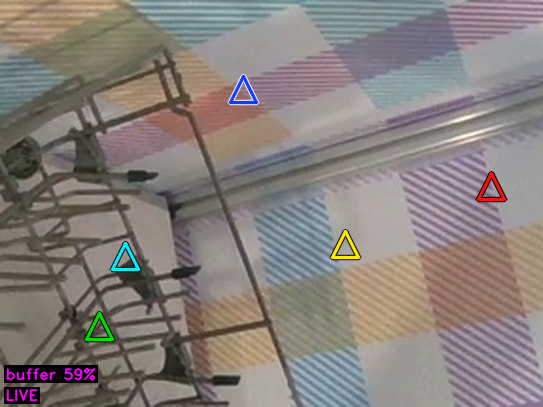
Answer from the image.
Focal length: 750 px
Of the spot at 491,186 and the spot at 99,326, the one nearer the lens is the spot at 99,326.
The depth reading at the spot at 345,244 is 864 millimeters.
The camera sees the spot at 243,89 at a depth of 649 millimeters.
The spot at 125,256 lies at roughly 730 millimeters from the camera.
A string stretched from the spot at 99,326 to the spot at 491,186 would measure 451 millimeters.
